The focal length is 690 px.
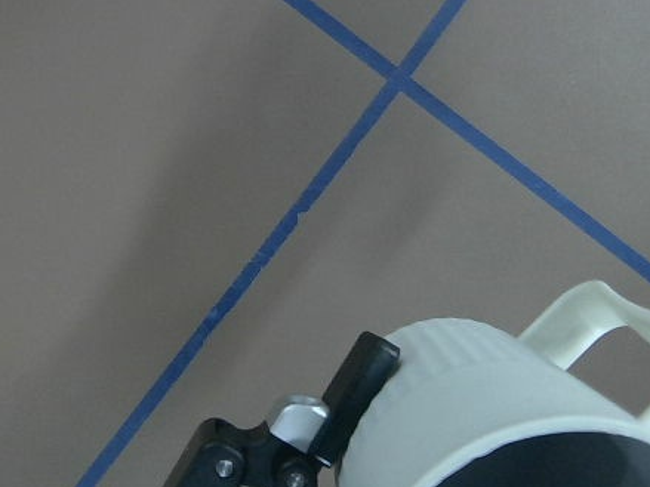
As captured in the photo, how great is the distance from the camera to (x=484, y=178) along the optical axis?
426 millimetres

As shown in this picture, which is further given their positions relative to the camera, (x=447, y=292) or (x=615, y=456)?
(x=447, y=292)

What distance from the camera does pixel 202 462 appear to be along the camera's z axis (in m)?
0.19

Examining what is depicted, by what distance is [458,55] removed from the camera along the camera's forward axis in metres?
0.42

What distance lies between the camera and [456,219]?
42.8cm

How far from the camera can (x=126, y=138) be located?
41.3 cm

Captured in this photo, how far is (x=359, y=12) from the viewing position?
410 mm

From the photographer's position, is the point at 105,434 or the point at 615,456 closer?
the point at 615,456

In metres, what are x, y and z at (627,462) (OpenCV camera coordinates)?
(0.087, 0.063, 0.203)

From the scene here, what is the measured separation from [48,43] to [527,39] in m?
0.29

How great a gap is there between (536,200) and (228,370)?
0.718 feet

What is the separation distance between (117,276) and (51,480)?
0.452 feet

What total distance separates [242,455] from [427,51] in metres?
0.29

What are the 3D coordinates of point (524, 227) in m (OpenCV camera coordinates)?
(0.124, -0.010, 0.430)

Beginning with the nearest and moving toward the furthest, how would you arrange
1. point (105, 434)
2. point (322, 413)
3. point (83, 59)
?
point (322, 413)
point (83, 59)
point (105, 434)

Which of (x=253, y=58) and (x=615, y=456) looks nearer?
(x=615, y=456)

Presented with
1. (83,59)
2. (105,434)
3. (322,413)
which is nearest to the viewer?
(322,413)

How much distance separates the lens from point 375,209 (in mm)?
425

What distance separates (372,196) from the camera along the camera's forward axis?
0.42 meters

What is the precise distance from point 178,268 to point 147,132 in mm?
85

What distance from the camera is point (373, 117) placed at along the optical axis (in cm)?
41.9

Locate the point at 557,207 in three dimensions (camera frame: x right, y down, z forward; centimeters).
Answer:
(14.4, -2.2, 43.0)

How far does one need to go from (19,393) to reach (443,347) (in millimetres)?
323
